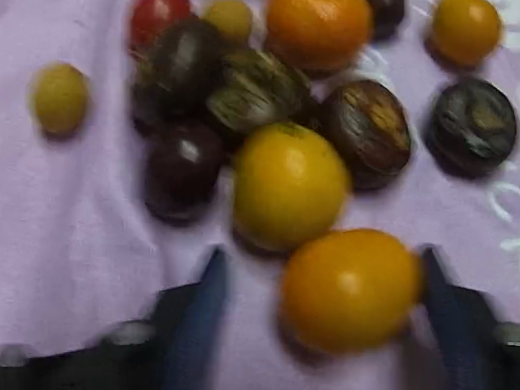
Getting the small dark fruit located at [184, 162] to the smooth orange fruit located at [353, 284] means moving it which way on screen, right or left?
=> right
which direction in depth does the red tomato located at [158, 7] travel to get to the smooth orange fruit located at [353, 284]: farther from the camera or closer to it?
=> closer
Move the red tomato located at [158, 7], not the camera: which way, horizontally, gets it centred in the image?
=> right
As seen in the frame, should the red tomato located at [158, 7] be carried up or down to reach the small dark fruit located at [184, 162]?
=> down
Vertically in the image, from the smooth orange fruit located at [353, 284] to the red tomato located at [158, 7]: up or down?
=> up
